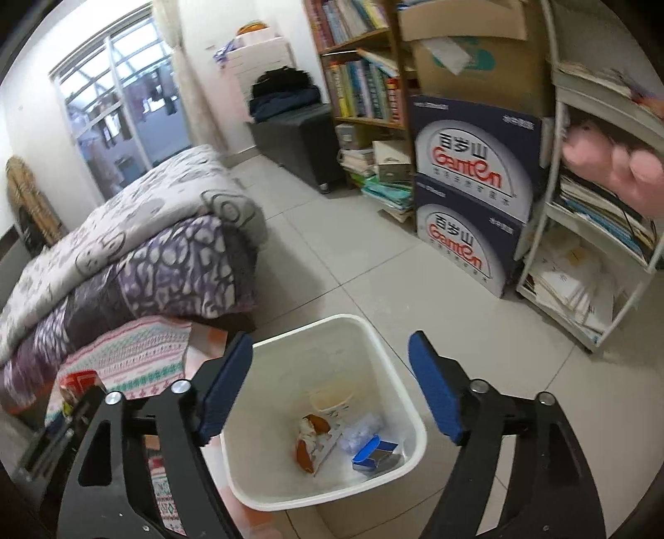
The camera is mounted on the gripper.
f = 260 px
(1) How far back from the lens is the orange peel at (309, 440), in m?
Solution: 0.44 m
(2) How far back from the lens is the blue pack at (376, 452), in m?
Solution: 0.30 m
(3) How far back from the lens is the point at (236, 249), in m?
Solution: 0.55 m
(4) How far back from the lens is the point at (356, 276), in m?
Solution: 0.79 m
